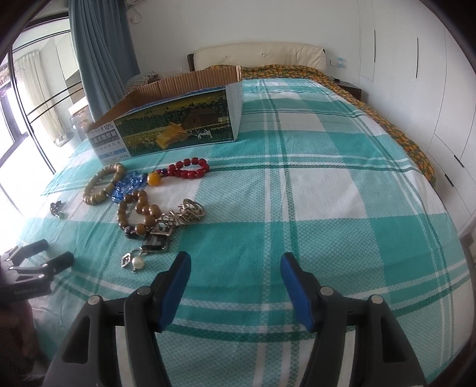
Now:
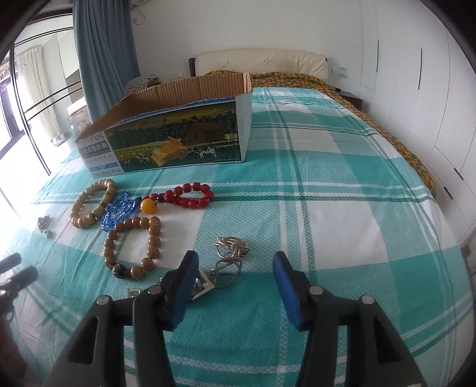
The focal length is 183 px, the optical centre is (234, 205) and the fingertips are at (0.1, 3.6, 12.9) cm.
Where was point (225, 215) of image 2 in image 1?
[218, 181]
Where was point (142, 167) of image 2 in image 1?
[147, 151]
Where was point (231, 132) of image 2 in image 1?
[223, 115]
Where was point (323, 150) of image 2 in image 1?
[308, 129]
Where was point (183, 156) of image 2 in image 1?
[183, 139]
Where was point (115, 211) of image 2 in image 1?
[125, 186]
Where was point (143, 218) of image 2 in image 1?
[149, 190]
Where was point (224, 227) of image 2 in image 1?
[217, 190]
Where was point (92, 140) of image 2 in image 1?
[103, 129]
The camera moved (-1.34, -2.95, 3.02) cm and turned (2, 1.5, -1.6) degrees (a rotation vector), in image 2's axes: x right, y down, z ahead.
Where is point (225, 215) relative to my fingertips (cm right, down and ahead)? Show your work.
Same point in image 1: (218, 181)
Lens distortion: small
With the camera's turn undone = (218, 181) rotated by (-2, -1.5, 1.6) degrees = (214, 187)
Parallax in y = 187 - 215 = -28 px
Pixels from centre = 187 - 205 = -18 px
Depth = (focal length · move down - pixels from centre · move ahead) / parallax = (183 · (-2.95) - (-18) · 3.02) / (-28) = (-539.85 - (-54.36)) / (-28) = -485.49 / (-28) = 17.3 cm
Right of the camera = (x - centre x) · depth / focal length = (225 - 234) · 17.3 / 183 = -0.9 cm
Down from the camera = (y - centre y) · depth / focal length = (215 - 205) · 17.3 / 183 = 0.9 cm
From the fingertips = (right, down, depth) - fingertips = (-0.9, 0.9, 17.3) - (0.1, 3.6, 12.9) = (-1.0, -2.7, 4.4) cm
Would closing now pinch that exact spot? no
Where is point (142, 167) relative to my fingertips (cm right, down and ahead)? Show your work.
Same point in image 1: (147, 151)
Lens distortion: too large to triangulate
Depth by eye ≈ 23.9 cm
Right of the camera ≈ -13.5 cm
Down from the camera ≈ -5.6 cm
From the fingertips = (right, down, depth) - fingertips = (-13.5, -5.6, 23.9) - (0.1, 3.6, 12.9) = (-13.6, -9.2, 11.0) cm
Would closing now pinch that exact spot? no
